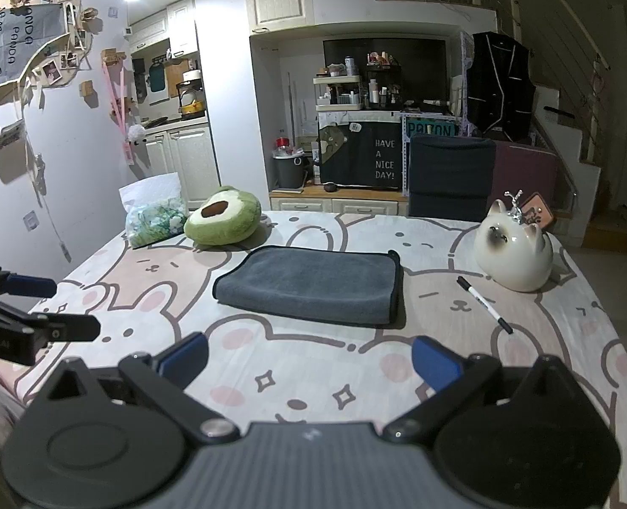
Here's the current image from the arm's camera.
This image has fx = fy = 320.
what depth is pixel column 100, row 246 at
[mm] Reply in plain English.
The distance from the camera to pixel column 100, row 246 is 1032mm.

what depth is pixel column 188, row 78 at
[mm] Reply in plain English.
The distance from the camera to pixel column 188, row 78 is 2111mm.

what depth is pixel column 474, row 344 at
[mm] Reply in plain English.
The distance from the camera to pixel column 474, row 344 is 382mm.

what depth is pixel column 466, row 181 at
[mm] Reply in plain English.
The distance from the camera to pixel column 466, row 181 is 1192mm.

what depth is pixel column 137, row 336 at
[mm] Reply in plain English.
The distance from the camera to pixel column 137, row 336 is 447mm.

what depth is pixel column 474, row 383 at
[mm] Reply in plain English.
The distance from the camera to pixel column 474, row 383 is 69mm.

